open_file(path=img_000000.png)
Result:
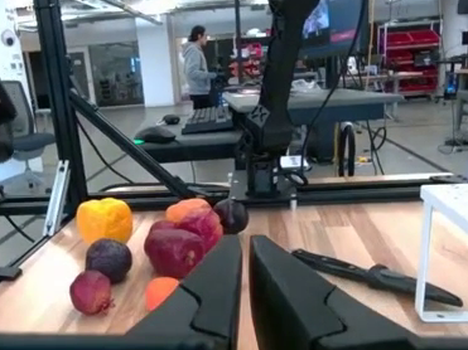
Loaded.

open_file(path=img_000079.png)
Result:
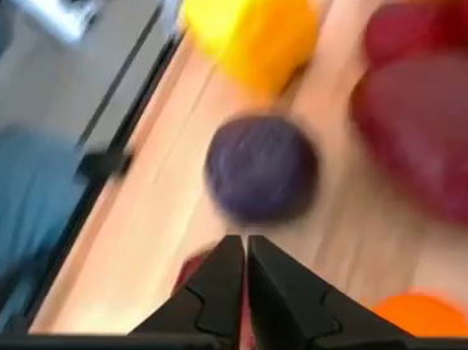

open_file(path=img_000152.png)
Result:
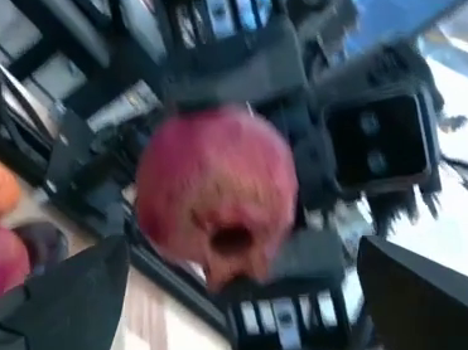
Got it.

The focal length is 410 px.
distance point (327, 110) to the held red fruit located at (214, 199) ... 4.6 inches
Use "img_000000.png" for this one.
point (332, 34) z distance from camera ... 43.1 inches
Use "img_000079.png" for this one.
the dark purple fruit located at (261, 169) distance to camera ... 7.6 inches
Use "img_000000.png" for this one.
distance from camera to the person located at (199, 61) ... 173.0 inches
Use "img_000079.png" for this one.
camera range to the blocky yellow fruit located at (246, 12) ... 9.0 inches
